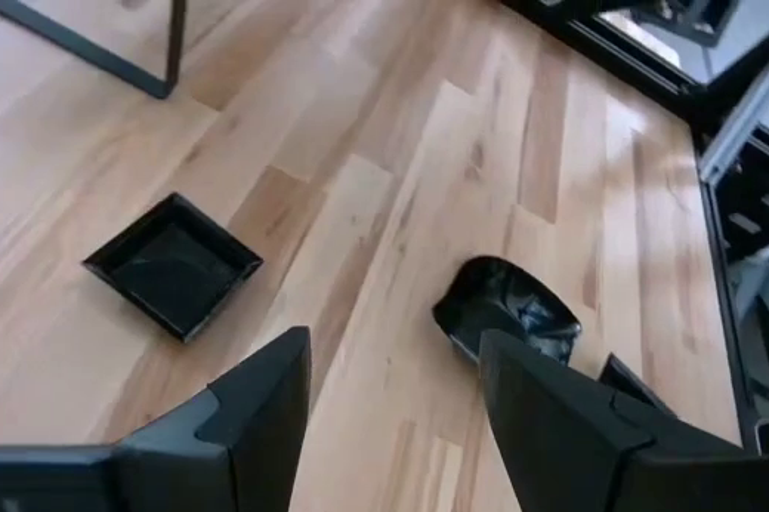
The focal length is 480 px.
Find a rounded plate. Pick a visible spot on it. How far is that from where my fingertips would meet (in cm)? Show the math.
Where the fingertips would meet: pixel (405, 354), depth ≈ 11.0 cm
Rounded plate: pixel (506, 310), depth ≈ 29.2 cm
Forward = object depth - fingertip depth = 29.2 - 11.0 = 18.2 cm
Right of the fingertips ≈ 7.9 cm
Down from the fingertips ≈ 0.5 cm
Distance = sqrt(forward^2 + right^2 + down^2) = sqrt(18.2^2 + 7.9^2 + 0.5^2) = 19.8 cm
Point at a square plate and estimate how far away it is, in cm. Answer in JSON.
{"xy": [173, 267], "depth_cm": 24.8}
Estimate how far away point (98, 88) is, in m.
0.290
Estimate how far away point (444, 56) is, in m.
0.455
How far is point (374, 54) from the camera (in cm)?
41.6
